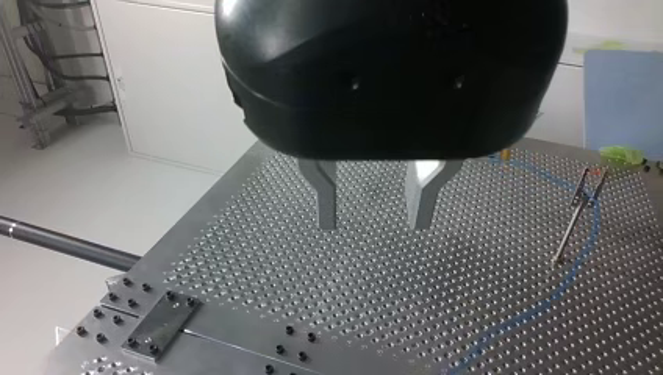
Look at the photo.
Is the spot at (x=158, y=155) nearer to the point the photo was taken from than the spot at (x=324, y=260)?

no

Find the distance between the spot at (x=361, y=330) and the spot at (x=30, y=61). Give it in m. No need to be exact. Reply in plain English.

Straight-line distance, the spot at (x=361, y=330) to the spot at (x=30, y=61): 2.2 m.

How distant is the spot at (x=324, y=260) from the spot at (x=225, y=122) (m)? No need to be exact. Use a full sentence.

A straight line from the spot at (x=225, y=122) to the spot at (x=324, y=260) would be 1.3 m long.

